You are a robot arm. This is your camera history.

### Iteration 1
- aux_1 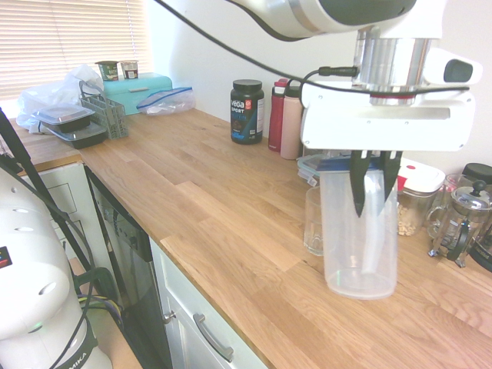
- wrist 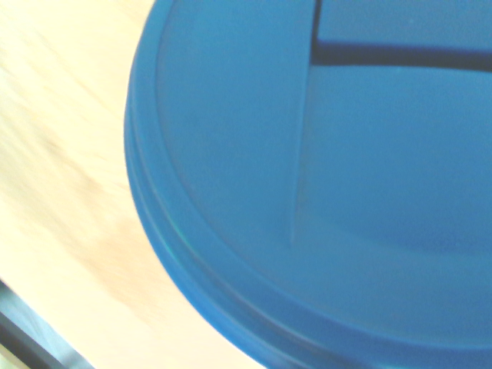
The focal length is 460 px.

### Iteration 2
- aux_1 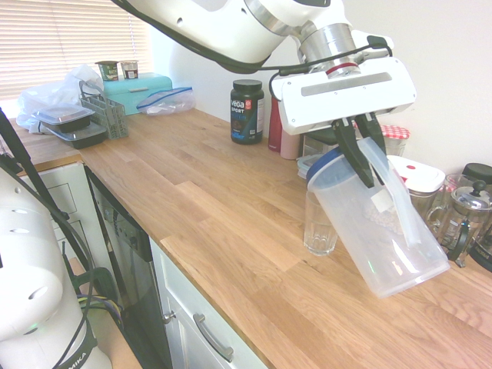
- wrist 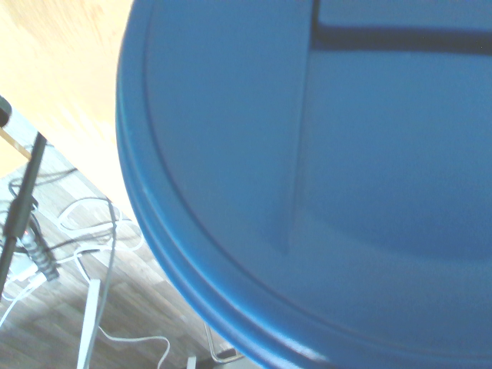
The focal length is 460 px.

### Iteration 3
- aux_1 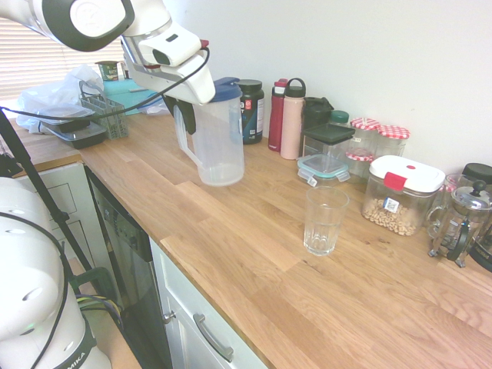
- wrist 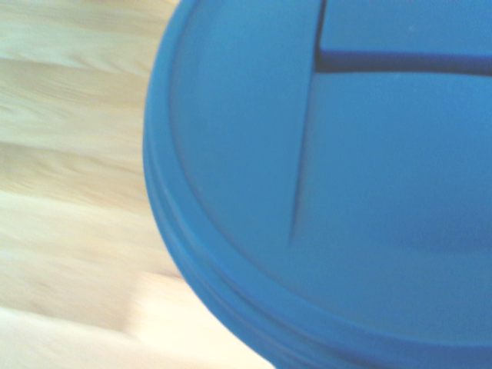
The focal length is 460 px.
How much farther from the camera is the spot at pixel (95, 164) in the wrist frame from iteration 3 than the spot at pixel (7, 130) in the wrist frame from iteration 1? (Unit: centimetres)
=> 10.3 cm
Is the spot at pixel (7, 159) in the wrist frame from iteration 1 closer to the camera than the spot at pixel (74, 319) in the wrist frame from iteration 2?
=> yes
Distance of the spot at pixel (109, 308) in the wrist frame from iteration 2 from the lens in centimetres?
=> ~202.4 cm
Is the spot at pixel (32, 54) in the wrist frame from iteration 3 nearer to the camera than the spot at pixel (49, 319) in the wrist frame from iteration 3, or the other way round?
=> the spot at pixel (49, 319) in the wrist frame from iteration 3
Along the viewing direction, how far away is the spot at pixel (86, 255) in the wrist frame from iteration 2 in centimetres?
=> ~179.9 cm
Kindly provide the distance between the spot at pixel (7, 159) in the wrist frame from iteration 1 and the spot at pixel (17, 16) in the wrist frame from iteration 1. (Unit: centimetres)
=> ~10.3 cm
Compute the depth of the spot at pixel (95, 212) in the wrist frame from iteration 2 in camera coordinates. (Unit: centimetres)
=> ~165.1 cm
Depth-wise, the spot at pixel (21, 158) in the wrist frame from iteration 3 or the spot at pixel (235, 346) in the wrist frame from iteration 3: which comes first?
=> the spot at pixel (235, 346) in the wrist frame from iteration 3
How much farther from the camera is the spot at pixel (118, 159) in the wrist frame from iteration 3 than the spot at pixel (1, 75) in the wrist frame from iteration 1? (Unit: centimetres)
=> 10.6 cm
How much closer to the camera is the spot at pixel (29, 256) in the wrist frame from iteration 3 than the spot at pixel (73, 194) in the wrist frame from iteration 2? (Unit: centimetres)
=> 117.6 cm
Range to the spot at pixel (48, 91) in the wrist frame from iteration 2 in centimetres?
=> ~36.0 cm
